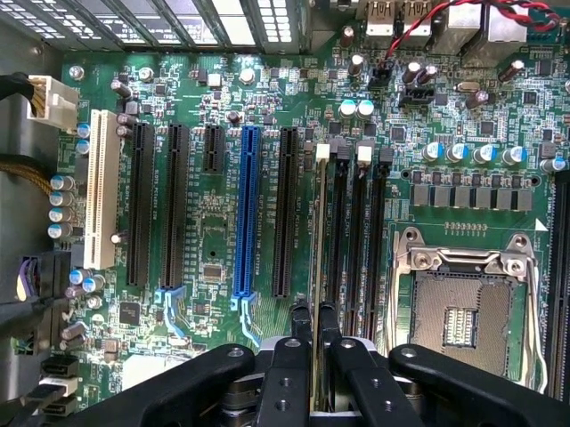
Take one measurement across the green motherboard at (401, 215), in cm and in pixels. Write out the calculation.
Real span ≈ 22.0 cm
Edge pixels: (144, 226), (552, 209)
Apparent span = √((552 − 144)² + (226 − 209)²) = 408 px
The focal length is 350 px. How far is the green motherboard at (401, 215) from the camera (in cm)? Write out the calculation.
Distance = focal length × real span / apparent span = 350 × 22.0 / 408 = 18.9 cm
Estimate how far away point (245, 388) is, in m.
0.097
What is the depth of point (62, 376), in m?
0.200
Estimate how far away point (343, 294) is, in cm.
18.8
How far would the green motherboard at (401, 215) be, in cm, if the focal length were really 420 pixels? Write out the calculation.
Distance = focal length × real span / apparent span = 420 × 22.0 / 408 = 22.6 cm
